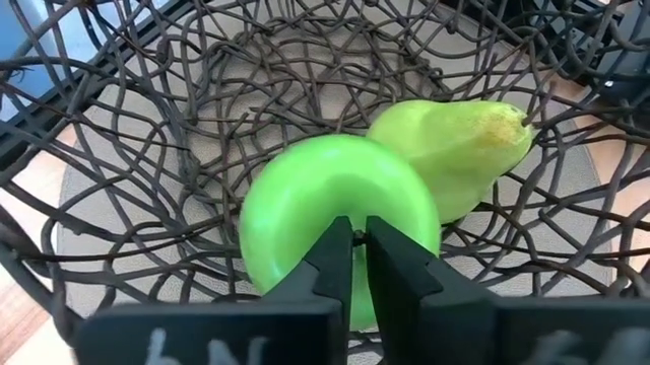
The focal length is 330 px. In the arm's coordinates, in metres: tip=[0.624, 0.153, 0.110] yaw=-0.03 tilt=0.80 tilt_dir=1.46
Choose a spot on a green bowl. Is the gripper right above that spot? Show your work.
Green bowl: pixel (337, 176)
Where the gripper would land: (328, 279)
Gap right in the picture ≈ -0.008 m (measured in the arm's xy plane; from this camera angle, the point appears right of the landing spot)
Gap up in the picture ≈ 0.018 m
Picture right, in the arm's axes = (cos(yaw), sin(yaw)) = (cos(-0.03), sin(-0.03)) = (1.000, -0.030)
Picture up, in the arm's axes = (-sin(yaw), cos(yaw)) = (0.030, 1.000)
Move = gap right * picture right + gap up * picture up = -0.008 * (1.000, -0.030) + 0.018 * (0.030, 1.000) = (-0.007, 0.018) m
Target = tip + move = (0.624, 0.153) + (-0.007, 0.018) = (0.617, 0.171) m
Distance to move = sqrt((-0.007)^2 + 0.018^2) = 0.019 m
Lined up (within 0.02 m)? 0.019 < 0.02, so yes
